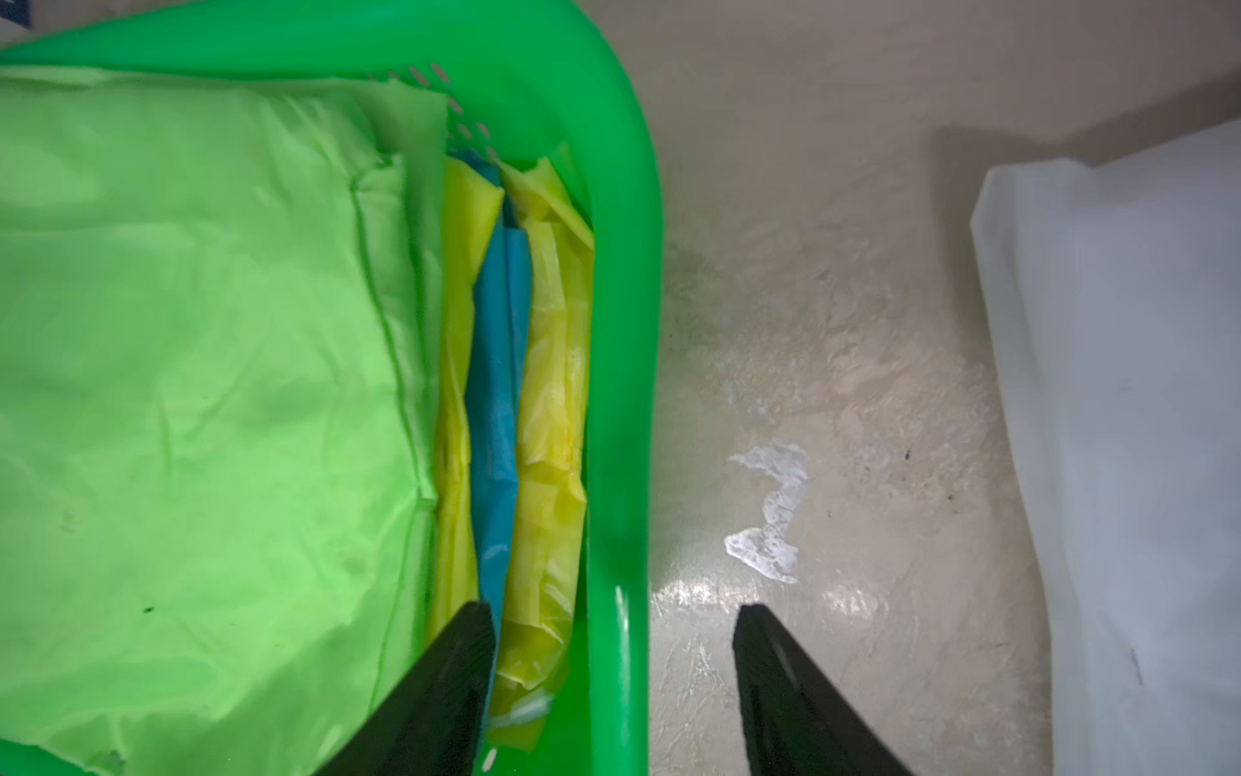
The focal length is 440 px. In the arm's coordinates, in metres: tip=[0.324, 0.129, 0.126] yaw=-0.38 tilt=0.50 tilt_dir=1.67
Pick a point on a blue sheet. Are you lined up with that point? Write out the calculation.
Blue sheet: at (496, 376)
Going straight down, the gripper lands at: (632, 596)
Error right in the picture ≈ -0.065 m
Error up in the picture ≈ 0.052 m
Picture right, in the arm's axes = (cos(yaw), sin(yaw)) = (cos(-0.38), sin(-0.38)) = (0.929, -0.371)
Picture up, in the arm's axes = (-sin(yaw), cos(yaw)) = (0.371, 0.929)
Move = error right × picture right + error up × picture up = -0.065 × (0.929, -0.371) + 0.052 × (0.371, 0.929) = (-0.041, 0.072) m
New position = tip + move = (0.324, 0.129) + (-0.041, 0.072) = (0.283, 0.201) m
Distance to move = √((-0.041)² + 0.072²) = 0.083 m
Lined up (within 0.02 m)? 0.083 ≥ 0.02, so no
